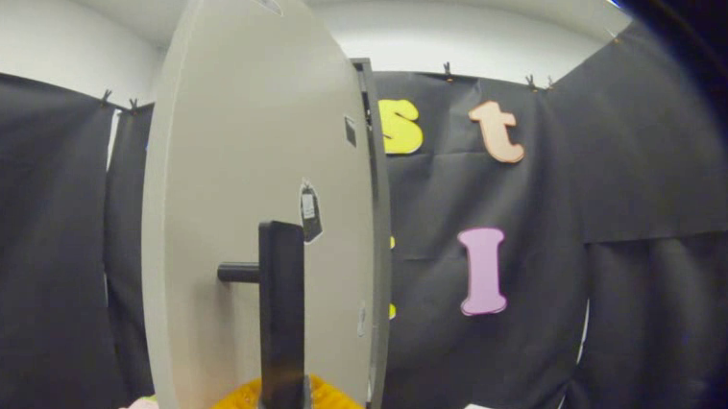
Q: How far apart, point to point, are the surface at x=535, y=170 and the surface at x=504, y=111? No need to be exact. Answer in a sentence.
A: The actual distance between the surface at x=535, y=170 and the surface at x=504, y=111 is close to 5 inches.
Q: please estimate depth for the surface at x=418, y=307
No need to be exact. Answer in a sentence.
A: In camera coordinates, the surface at x=418, y=307 has a depth of 16 inches.
Q: I'd like to know the distance between the surface at x=463, y=187 and the surface at x=418, y=307. No need to be exact. Answer in a sentence.
A: The straight-line distance between the surface at x=463, y=187 and the surface at x=418, y=307 is 8 inches.
Q: Could you estimate how far the surface at x=535, y=170 is from the camera? No need to be exact. Answer in a sentence.
A: The z-distance from the camera to the surface at x=535, y=170 is 18 inches.
Q: What's the depth of the surface at x=425, y=375 in this frame? No need to be exact. Answer in a sentence.
A: The surface at x=425, y=375 has a depth from the camera of 15 inches.
